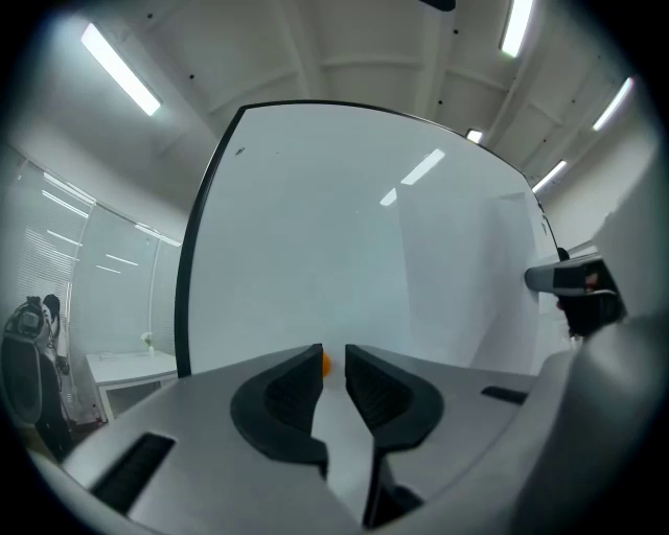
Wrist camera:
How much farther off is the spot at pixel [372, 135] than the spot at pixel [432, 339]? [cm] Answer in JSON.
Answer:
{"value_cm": 9.1}
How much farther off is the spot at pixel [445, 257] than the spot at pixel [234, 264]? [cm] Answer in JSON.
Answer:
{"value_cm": 3.1}
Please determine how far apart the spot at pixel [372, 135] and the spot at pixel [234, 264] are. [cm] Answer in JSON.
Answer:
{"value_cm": 33.6}
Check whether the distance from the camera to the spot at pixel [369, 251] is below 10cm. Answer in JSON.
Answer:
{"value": false}
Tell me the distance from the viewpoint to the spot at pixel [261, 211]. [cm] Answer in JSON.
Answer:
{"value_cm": 18.5}
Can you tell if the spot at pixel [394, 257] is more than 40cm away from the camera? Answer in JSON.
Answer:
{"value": false}
